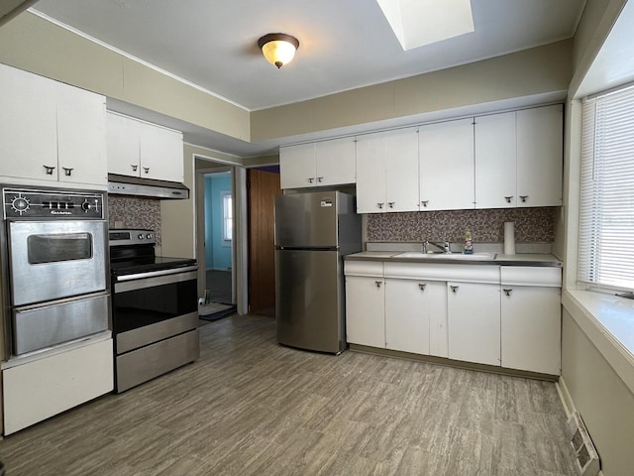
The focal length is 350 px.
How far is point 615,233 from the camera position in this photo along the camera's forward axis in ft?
6.64

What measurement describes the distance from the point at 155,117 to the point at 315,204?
159 centimetres

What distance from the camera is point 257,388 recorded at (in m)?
2.71

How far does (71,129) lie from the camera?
7.58 ft

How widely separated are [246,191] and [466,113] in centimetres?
299

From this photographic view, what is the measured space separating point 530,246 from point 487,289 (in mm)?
723

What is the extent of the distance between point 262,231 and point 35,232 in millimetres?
3146

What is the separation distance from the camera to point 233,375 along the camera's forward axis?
2.94 m

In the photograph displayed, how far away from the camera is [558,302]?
8.50 ft

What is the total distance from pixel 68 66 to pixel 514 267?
3.44 m

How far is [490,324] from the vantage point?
2820 millimetres

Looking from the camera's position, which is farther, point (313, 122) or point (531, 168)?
point (313, 122)

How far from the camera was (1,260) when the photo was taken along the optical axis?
6.52 feet

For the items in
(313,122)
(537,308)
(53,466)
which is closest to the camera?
(53,466)

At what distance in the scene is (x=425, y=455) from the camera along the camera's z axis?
1.88m

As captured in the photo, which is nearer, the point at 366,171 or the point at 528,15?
the point at 528,15

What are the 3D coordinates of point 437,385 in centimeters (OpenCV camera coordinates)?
(93, 113, 269)

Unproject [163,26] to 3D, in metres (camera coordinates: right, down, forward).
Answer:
(-0.98, -1.36, 2.25)

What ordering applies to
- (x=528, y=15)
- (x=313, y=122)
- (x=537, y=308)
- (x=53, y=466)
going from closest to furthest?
(x=53, y=466) → (x=528, y=15) → (x=537, y=308) → (x=313, y=122)

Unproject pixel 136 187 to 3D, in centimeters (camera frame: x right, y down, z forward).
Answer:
(-148, -41, 287)

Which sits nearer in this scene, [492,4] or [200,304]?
[492,4]

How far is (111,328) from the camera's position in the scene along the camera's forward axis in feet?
8.34

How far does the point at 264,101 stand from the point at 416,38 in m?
1.65
